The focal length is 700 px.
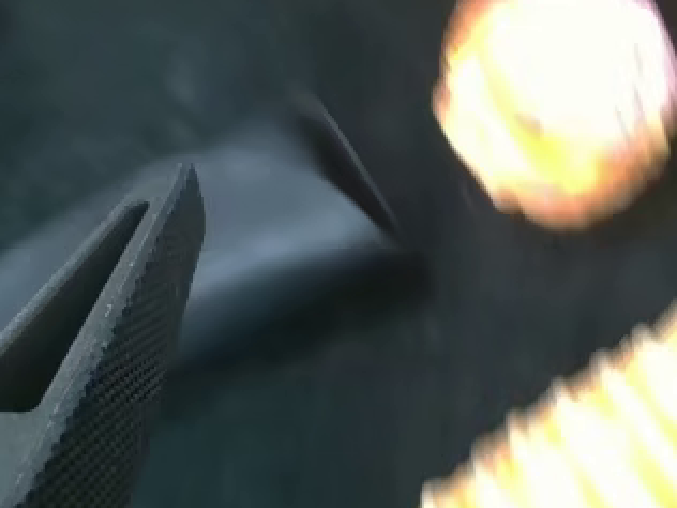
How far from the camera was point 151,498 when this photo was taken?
271mm

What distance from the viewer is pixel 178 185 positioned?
4.67 inches

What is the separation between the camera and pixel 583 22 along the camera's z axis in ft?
0.61

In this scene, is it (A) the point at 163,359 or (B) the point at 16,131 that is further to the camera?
(B) the point at 16,131

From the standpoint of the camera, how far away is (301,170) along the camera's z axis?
0.769 ft

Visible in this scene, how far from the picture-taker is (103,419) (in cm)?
9.0

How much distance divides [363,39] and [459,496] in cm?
16.3

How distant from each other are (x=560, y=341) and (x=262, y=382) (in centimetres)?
10.9

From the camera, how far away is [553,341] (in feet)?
0.79

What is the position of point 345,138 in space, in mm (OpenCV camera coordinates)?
(3, -43, 257)

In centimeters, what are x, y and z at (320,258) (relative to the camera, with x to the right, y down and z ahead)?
(-0.5, 0.1, 22.3)

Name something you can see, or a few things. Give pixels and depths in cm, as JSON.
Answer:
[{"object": "bread roll", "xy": [622, 468], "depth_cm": 19.9}, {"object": "bun", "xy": [555, 82], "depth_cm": 18.7}]

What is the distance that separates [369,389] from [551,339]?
6.7 cm

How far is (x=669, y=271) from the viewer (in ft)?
0.75

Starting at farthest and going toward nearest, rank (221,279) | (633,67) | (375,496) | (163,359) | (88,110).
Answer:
(88,110) > (375,496) > (221,279) > (633,67) > (163,359)

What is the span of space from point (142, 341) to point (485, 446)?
0.559 ft

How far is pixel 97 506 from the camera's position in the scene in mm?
88
